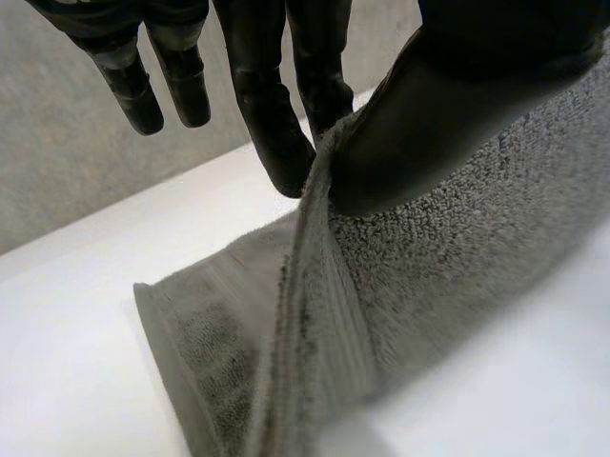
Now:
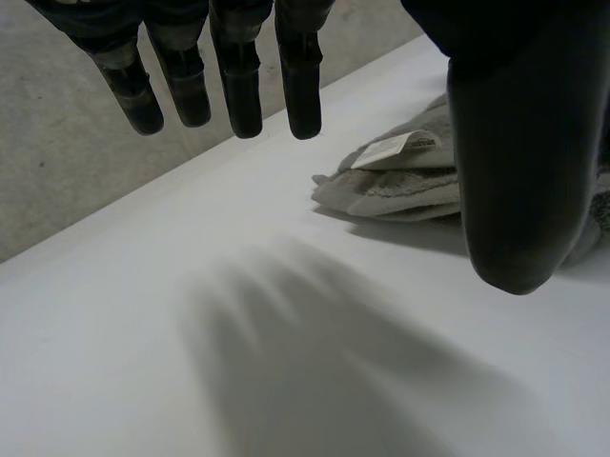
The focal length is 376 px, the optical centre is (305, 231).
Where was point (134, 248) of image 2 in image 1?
[220, 222]
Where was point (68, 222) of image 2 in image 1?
[139, 188]
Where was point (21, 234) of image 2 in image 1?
[101, 194]
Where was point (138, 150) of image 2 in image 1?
[205, 131]
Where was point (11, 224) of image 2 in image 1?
[94, 184]
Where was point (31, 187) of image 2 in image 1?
[114, 154]
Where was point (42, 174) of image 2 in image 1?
[124, 144]
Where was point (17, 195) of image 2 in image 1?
[102, 160]
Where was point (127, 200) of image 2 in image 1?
[193, 174]
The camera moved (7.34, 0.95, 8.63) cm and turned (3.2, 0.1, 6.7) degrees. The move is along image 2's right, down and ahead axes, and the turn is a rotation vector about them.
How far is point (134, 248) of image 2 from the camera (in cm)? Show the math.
Same point in image 1: (220, 222)
Lens distortion: small
With the camera's turn undone = (220, 222) rotated by (-3.2, -0.1, -6.7) degrees = (220, 253)
Disparity in x = 220 - 134 = 86 px
Pixels from centre = 220 - 305 = -85 px
Depth = (focal length · move right - pixels from centre · move ahead) / disparity = (376 · 7.34 - (-85) · 8.63) / 86 = (2759.84 - (-733.55)) / 86 = 3493.39 / 86 = 40.6 cm
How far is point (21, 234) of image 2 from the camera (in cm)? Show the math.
Same point in image 1: (101, 194)
Lens distortion: small
With the camera's turn undone = (101, 194) rotated by (-3.2, -0.1, -6.7) degrees = (99, 239)
Disparity in x = 99 - 21 = 78 px
Pixels from centre = 99 - 305 = -206 px
Depth = (focal length · move right - pixels from centre · move ahead) / disparity = (376 · 7.34 - (-206) · 8.63) / 78 = (2759.84 - (-1777.78)) / 78 = 4537.62 / 78 = 58.2 cm
